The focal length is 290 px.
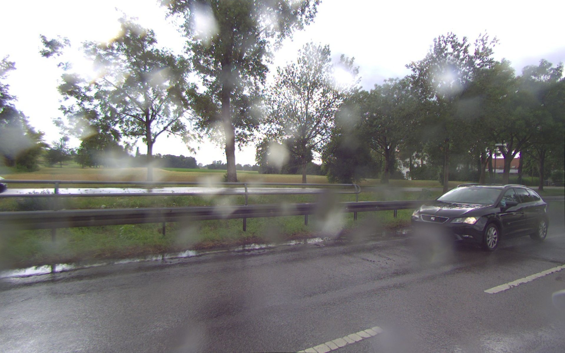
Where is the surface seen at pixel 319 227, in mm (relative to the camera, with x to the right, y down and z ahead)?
(982, 1318, 8200)

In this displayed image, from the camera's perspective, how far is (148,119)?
21.2 m

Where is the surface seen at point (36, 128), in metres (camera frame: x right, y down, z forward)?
(-42.72, -8.26, 49.84)

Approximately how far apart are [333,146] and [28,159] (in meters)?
47.9

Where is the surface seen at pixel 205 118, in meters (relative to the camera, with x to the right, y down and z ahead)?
(-6.63, -4.85, 24.32)

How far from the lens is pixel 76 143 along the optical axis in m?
19.5

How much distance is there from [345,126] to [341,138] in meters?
6.39

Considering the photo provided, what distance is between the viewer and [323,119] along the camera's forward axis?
100.0 ft

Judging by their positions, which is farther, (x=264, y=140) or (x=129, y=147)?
(x=264, y=140)

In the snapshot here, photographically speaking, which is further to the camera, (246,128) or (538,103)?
(538,103)

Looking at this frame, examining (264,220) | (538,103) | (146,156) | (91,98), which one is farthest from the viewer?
(538,103)

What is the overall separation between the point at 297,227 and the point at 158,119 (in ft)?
56.6

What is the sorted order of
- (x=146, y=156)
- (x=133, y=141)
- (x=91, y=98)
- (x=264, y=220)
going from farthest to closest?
(x=133, y=141), (x=146, y=156), (x=91, y=98), (x=264, y=220)

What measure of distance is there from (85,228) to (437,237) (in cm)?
865

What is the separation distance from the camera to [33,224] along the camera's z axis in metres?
5.19

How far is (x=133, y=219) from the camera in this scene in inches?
238

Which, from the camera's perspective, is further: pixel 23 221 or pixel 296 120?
pixel 296 120

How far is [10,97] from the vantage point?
24.8 metres

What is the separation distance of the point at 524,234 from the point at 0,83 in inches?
1520

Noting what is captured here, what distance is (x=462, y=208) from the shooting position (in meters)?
7.06

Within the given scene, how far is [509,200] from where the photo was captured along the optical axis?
22.4 ft

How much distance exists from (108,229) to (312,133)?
2827cm

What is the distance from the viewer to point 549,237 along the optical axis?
7812 millimetres
